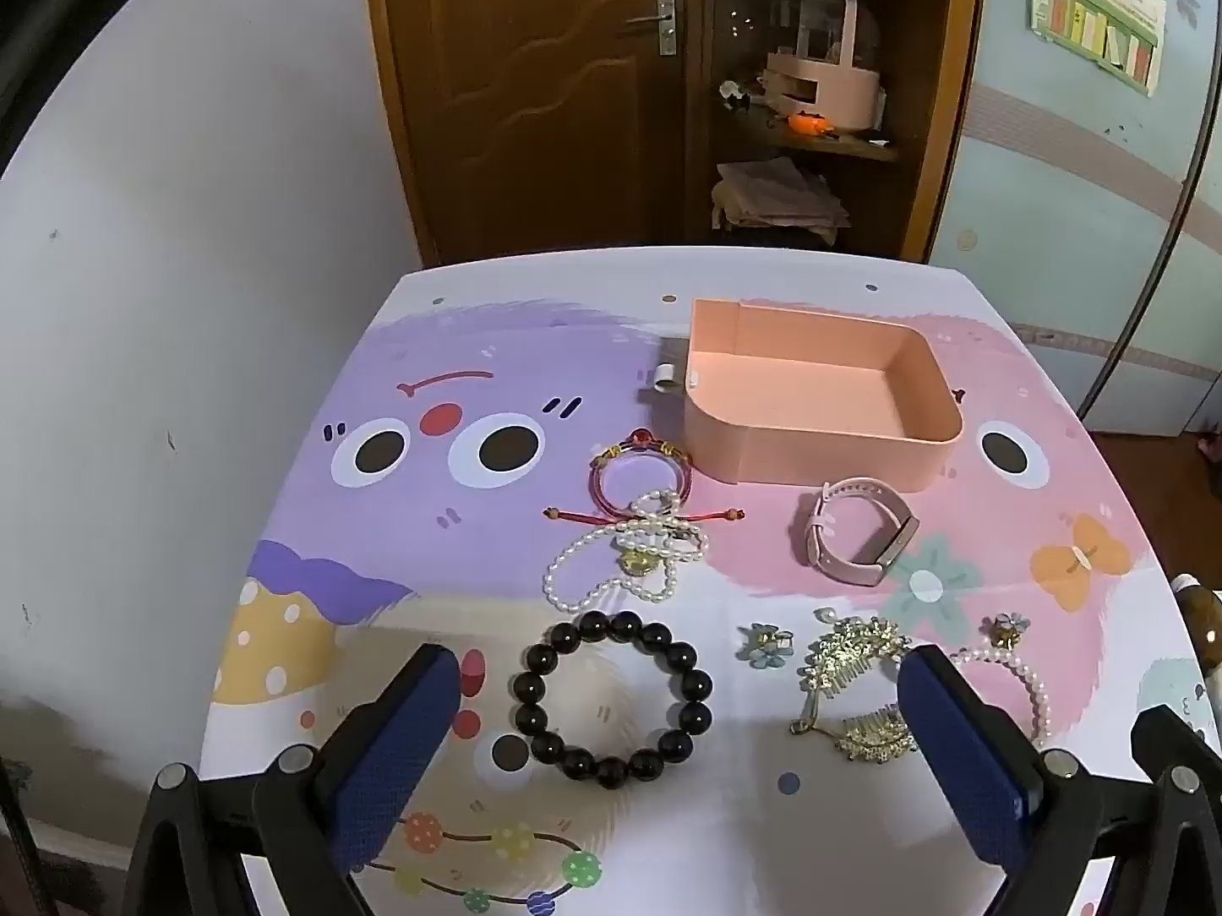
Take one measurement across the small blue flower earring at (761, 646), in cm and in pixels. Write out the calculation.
Actual size ≈ 2.6 cm
Edge pixels: (741, 646), (793, 646)
Apparent size = 793 - 741 = 52 px
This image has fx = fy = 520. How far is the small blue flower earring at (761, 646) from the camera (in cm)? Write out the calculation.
Depth = focal length · actual size / apparent size = 520 · 2.6 / 52 = 26.0 cm
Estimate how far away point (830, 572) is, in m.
0.27
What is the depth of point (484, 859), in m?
0.18
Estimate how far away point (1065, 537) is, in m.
0.29
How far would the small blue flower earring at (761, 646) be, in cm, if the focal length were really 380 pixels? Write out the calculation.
Depth = focal length · actual size / apparent size = 380 · 2.6 / 52 = 19.0 cm
